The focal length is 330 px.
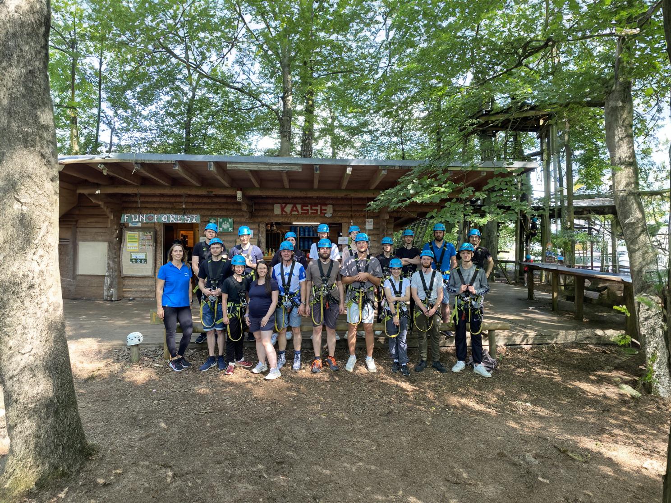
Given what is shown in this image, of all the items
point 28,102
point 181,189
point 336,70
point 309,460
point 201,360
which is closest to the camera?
point 28,102

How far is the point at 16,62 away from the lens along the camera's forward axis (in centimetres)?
240

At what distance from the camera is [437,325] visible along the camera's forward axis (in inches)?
200

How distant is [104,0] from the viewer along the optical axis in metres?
10.4

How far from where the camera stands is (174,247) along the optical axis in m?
4.82

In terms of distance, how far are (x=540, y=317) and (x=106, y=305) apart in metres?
10.9

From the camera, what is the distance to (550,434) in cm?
354

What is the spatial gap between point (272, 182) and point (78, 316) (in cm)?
552

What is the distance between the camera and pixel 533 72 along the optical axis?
493cm

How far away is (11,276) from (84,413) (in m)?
2.19

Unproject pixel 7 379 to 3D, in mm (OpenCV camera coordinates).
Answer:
(-2365, 925, 2381)

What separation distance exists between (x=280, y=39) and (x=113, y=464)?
12.2m

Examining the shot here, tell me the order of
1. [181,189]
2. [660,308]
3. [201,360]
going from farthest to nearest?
[181,189] > [201,360] > [660,308]

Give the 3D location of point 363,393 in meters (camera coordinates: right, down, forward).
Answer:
(0.37, 1.88, 4.36)

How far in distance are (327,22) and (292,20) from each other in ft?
4.80

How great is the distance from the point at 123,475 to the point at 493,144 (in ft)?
39.3

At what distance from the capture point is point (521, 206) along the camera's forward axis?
17.6 feet

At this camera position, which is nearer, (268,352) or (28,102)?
(28,102)

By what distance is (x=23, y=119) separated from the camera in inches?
95.0

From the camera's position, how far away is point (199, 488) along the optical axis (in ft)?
8.61

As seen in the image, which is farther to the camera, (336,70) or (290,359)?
(336,70)

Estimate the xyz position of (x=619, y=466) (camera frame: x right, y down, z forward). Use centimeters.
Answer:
(261, 197, 304)
